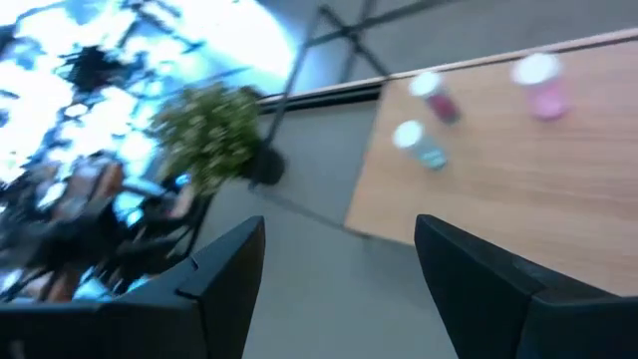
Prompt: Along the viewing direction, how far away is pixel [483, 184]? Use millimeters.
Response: 293 mm from the camera.

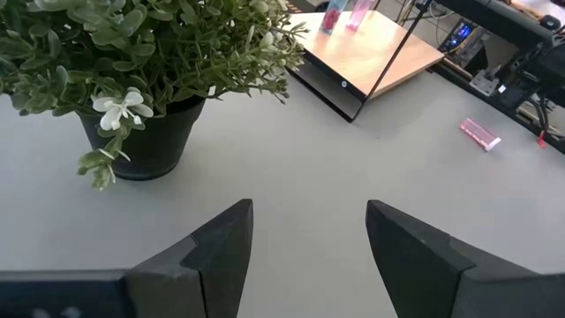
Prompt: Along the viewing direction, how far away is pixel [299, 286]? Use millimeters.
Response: 220 mm from the camera.

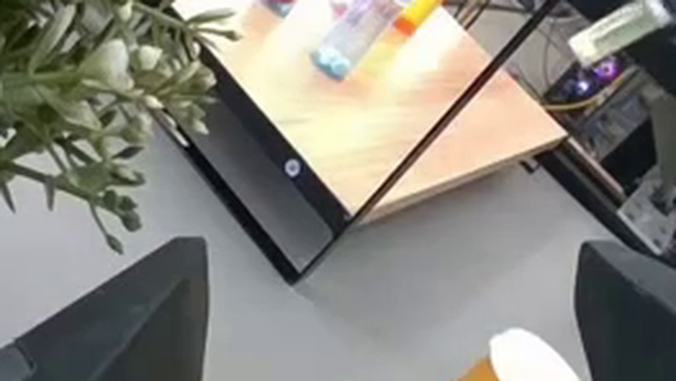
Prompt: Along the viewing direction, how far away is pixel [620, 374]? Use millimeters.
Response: 95 mm from the camera.

